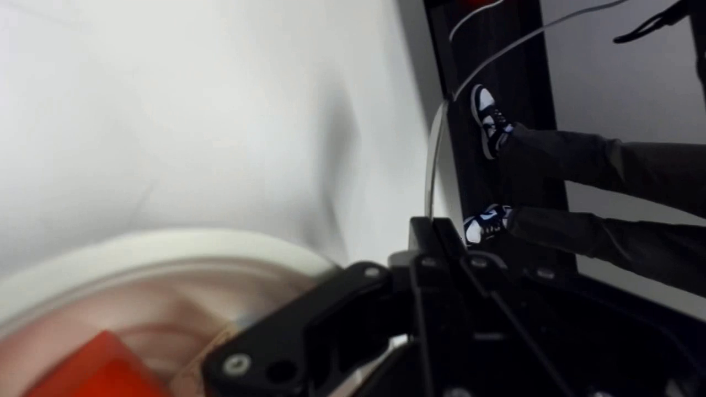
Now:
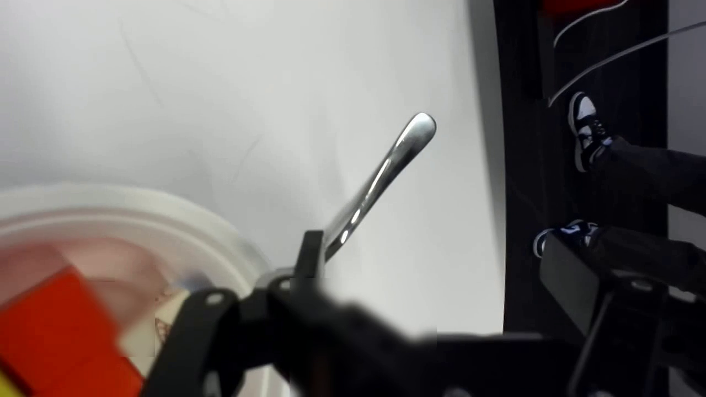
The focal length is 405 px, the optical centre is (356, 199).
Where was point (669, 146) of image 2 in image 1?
[559, 127]
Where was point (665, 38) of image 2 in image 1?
[542, 31]
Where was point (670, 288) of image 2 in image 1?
[578, 256]
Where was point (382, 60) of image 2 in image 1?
[306, 60]
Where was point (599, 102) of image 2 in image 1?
[496, 92]
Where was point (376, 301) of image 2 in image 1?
hidden
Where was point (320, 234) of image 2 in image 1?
moved
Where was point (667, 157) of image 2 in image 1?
[561, 138]
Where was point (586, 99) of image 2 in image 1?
[484, 91]
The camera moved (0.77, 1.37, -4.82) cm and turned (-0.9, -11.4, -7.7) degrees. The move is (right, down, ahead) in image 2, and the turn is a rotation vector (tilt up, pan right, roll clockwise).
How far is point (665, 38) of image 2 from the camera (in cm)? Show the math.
Match in image 1: (542, 31)
Lens distortion: small
Corrected for the turn = (542, 31) rotated by (0.9, 11.4, 7.7) degrees = (678, 37)
Shift in x = 678 - 665 = 13 px
Pixels from centre = 678 - 356 = 322 px
Depth = (focal length * move right - pixels from centre * move ahead) / shift = (405 * 0.77 - 322 * (-4.82)) / 13 = (311.85 - (-1552.04)) / 13 = 1863.89 / 13 = 143.4 cm
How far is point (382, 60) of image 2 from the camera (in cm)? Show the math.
Match in image 1: (306, 60)
Lens distortion: small
Corrected for the turn = (306, 60) rotated by (0.9, 11.4, 7.7) degrees = (406, 53)
Shift in x = 406 - 382 = 24 px
Pixels from centre = 406 - 356 = 50 px
Depth = (focal length * move right - pixels from centre * move ahead) / shift = (405 * 0.77 - 50 * (-4.82)) / 24 = (311.85 - (-241)) / 24 = 552.85 / 24 = 23.0 cm
